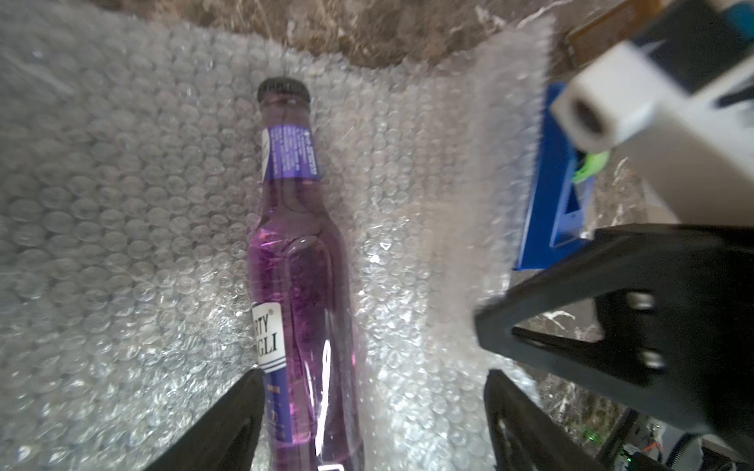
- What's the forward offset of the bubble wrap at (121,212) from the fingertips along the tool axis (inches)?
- about 2.5 inches
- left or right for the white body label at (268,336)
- left
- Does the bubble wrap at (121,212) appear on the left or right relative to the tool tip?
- left
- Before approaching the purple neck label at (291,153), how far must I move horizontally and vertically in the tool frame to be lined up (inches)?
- 1.7 inches to the left, 2.4 inches up
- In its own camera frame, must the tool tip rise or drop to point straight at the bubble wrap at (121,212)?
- up
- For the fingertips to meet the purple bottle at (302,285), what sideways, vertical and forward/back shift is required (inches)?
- 1.4 inches to the left, 0.3 inches up, 1.7 inches forward
